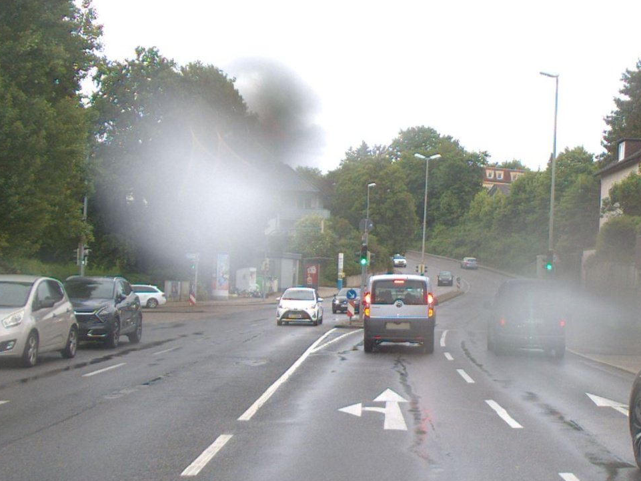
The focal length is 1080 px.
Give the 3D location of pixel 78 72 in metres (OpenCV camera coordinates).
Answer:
(-7.16, -4.75, 33.07)

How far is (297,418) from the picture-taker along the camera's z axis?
12708mm

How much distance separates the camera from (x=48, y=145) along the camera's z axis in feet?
103

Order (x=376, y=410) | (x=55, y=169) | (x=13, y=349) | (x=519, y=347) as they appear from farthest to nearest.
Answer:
1. (x=55, y=169)
2. (x=519, y=347)
3. (x=13, y=349)
4. (x=376, y=410)

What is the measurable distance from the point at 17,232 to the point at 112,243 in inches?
1716

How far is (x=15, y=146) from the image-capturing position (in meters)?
30.6

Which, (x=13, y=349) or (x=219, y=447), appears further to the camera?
(x=13, y=349)

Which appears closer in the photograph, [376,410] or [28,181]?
[376,410]

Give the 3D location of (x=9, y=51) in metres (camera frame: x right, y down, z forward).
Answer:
(-8.74, -5.08, 31.64)

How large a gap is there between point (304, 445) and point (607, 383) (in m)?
9.43

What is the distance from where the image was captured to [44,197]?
31.9 meters

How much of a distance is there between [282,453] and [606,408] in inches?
217

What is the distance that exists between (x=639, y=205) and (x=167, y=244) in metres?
34.8

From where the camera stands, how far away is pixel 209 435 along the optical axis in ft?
37.1

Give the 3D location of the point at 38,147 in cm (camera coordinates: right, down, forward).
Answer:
(-782, -245, 3105)

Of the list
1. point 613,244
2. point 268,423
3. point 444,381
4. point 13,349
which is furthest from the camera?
point 613,244

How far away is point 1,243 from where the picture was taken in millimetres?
29349

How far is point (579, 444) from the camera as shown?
10.9 m

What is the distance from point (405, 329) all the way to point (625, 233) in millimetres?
25371

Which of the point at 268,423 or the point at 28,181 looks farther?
the point at 28,181

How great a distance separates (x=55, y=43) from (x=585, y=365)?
18247 millimetres

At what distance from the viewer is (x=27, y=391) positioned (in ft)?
52.5

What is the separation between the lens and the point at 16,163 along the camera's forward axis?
3175cm
